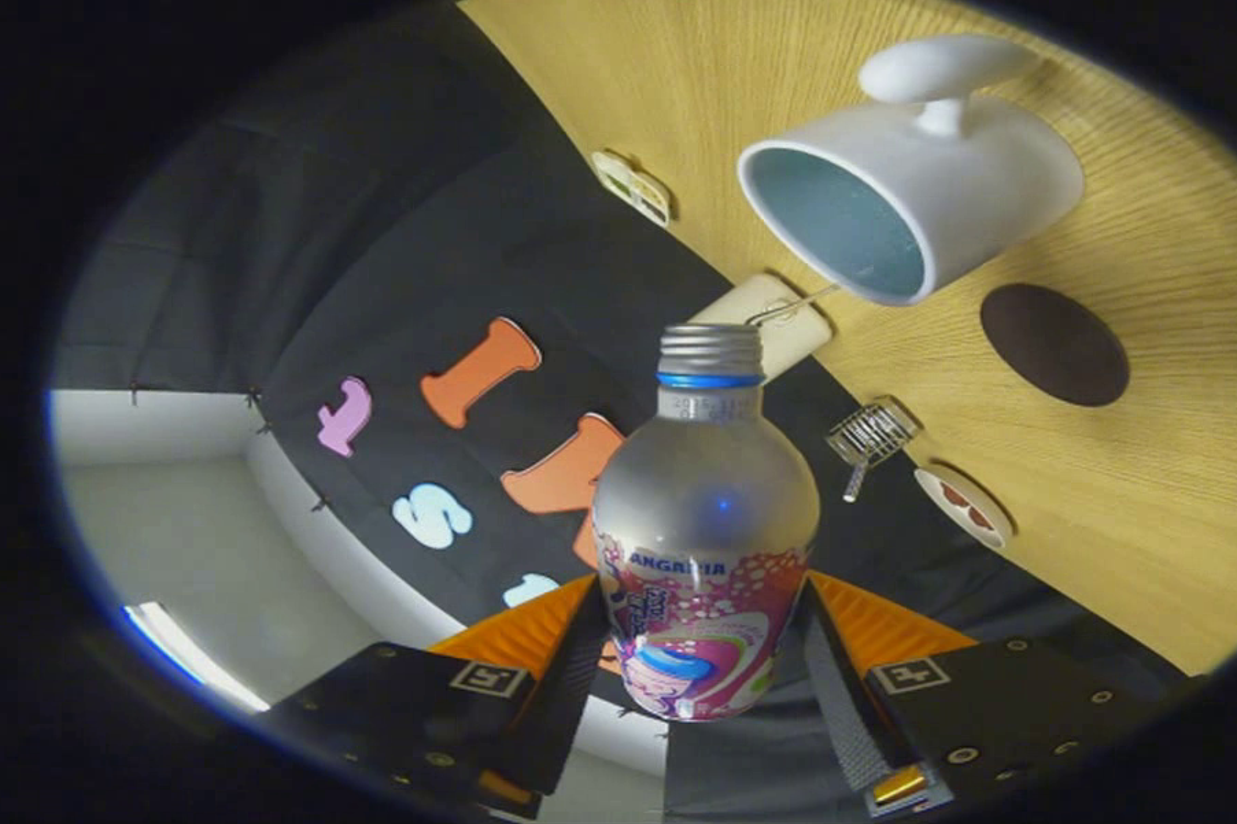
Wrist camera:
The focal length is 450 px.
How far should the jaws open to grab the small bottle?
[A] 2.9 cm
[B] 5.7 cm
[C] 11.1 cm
B
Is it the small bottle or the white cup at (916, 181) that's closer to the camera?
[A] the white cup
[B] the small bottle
A
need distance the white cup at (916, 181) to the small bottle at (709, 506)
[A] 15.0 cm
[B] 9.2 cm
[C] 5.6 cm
B
